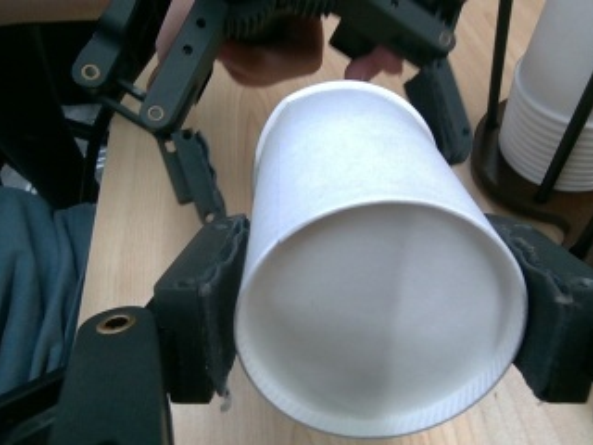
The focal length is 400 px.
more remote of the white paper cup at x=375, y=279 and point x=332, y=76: point x=332, y=76
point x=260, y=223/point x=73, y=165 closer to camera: point x=260, y=223
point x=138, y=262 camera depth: 11 in
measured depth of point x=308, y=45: 7 in
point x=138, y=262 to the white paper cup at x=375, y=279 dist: 9 in
